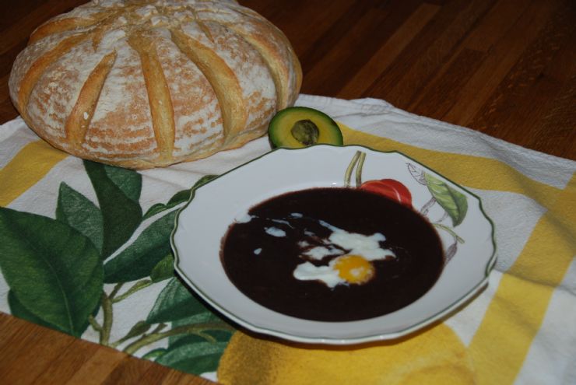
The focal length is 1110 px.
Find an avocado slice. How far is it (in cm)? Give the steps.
Position in the image: (303, 128)
Edges: (268, 127), (339, 130)
Apparent size = √((339 - 268)² + (130 - 127)²) = 71 px
Actual size ≈ 6.3 cm
Distance from the camera = focal length × actual size / apparent size = 1110 × 6.3 / 71 = 98.5 cm
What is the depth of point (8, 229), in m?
0.937
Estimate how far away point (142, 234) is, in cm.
92.6
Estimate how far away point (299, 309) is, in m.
0.787
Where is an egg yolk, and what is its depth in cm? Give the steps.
Position in the image: (354, 269)
Edges: (334, 264), (374, 274)
Apparent size = √((374 - 334)² + (274 - 264)²) = 41 px
Actual size ≈ 3.0 cm
Distance from the camera = focal length × actual size / apparent size = 1110 × 3.0 / 41 = 81.2 cm
